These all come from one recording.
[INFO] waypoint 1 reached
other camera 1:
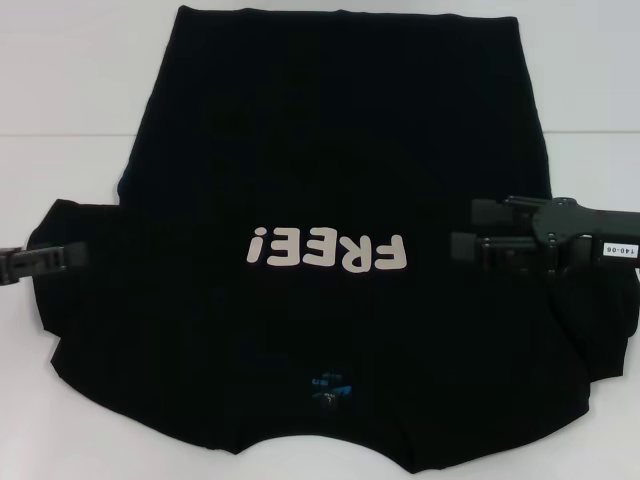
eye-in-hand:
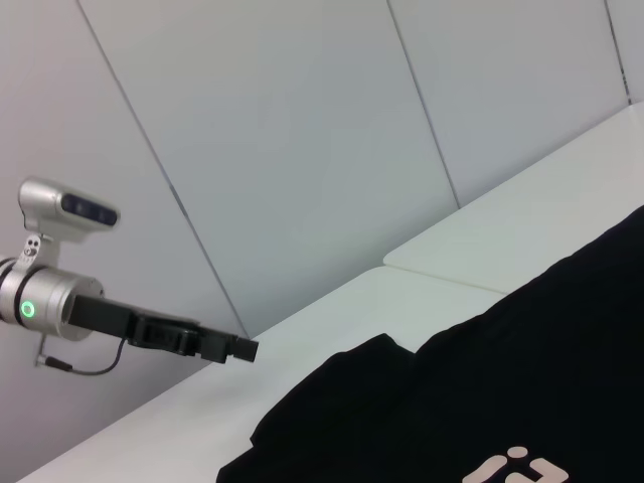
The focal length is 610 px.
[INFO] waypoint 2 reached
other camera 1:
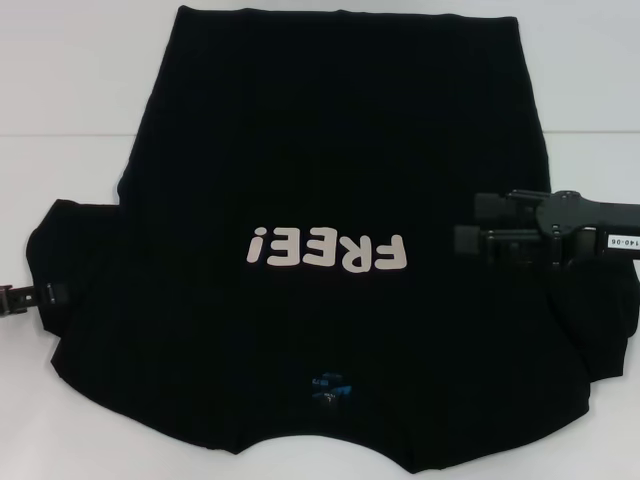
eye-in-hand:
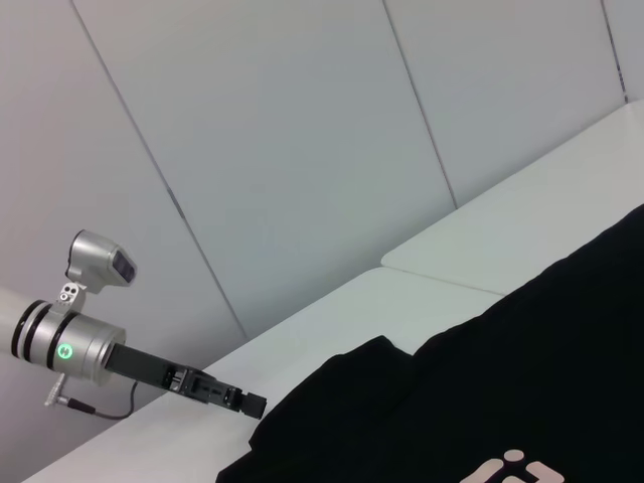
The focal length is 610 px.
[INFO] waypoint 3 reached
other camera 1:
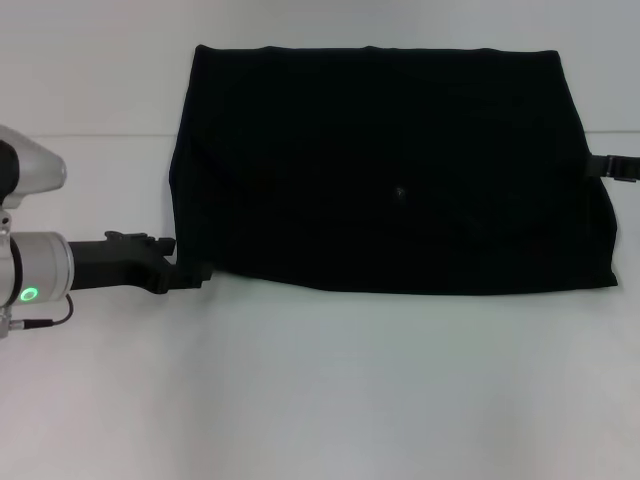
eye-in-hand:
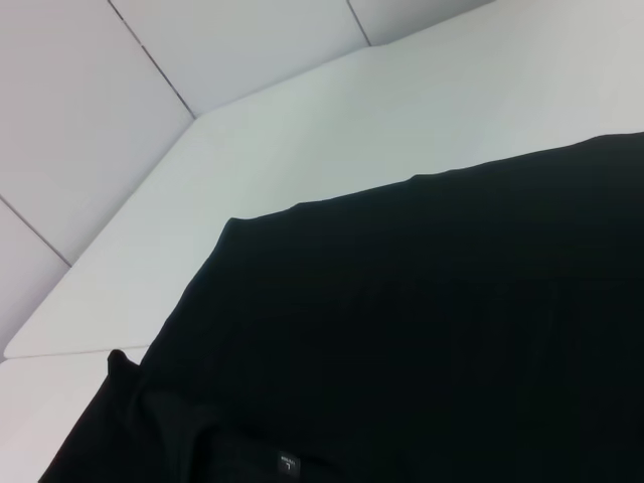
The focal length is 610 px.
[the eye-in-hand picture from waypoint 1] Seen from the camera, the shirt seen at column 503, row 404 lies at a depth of 483 millimetres.
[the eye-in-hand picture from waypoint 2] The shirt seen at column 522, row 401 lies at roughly 482 millimetres from the camera.
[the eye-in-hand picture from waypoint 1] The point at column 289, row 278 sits 896 millimetres from the camera.
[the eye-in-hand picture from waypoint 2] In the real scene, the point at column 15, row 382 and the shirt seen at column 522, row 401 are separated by 615 millimetres, point to point.
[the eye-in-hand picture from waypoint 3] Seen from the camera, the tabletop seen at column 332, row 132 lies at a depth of 806 millimetres.
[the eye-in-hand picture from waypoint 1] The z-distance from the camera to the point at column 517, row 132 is 1003 millimetres.
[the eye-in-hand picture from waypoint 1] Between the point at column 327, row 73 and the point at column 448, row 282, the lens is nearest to the point at column 448, row 282.
